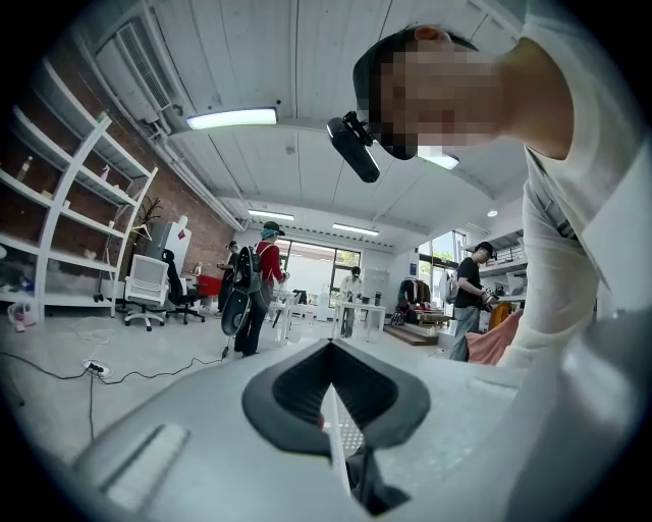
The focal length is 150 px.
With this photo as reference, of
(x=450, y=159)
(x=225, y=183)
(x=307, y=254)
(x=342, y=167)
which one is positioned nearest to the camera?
(x=450, y=159)

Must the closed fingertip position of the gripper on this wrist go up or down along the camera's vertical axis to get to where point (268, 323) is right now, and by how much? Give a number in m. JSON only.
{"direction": "down", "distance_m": 1.298}

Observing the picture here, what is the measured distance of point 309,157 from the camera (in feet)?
7.12

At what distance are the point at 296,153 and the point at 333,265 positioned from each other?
383.3cm

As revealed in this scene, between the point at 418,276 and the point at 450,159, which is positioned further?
the point at 418,276

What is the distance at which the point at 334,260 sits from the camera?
5439 mm

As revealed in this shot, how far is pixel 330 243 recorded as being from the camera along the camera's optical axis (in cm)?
544.1

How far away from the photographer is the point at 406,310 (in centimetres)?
478.5

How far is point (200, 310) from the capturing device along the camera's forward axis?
2.69m

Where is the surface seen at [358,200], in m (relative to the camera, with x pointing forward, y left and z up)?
(3.145, -0.647, 1.343)

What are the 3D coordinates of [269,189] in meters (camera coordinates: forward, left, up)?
(3.125, 1.309, 1.645)

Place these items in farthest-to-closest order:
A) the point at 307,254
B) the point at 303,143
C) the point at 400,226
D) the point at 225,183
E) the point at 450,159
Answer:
the point at 307,254 > the point at 400,226 > the point at 225,183 > the point at 303,143 > the point at 450,159

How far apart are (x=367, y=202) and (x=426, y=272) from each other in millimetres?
4242

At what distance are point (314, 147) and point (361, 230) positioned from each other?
91.52 inches

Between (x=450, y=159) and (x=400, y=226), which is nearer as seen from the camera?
(x=450, y=159)

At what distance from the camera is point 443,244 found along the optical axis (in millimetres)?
5713

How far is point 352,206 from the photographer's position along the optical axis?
11.214ft

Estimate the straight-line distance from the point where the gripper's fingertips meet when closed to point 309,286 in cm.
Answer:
519.9

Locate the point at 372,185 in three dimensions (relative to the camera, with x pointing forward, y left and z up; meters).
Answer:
(2.600, -0.816, 1.431)

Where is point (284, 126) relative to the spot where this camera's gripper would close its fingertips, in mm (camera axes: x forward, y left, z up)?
(1335, 524, 1673)

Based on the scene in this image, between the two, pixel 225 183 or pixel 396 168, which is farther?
pixel 225 183

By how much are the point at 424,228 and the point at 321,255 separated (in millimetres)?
3372

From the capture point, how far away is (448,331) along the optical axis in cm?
293.9

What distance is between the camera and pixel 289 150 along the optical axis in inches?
80.59

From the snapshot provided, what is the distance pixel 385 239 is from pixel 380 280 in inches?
56.69

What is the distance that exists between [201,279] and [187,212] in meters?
1.57

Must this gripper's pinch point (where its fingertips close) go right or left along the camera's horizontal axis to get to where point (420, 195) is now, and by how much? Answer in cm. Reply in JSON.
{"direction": "right", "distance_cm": 176.9}
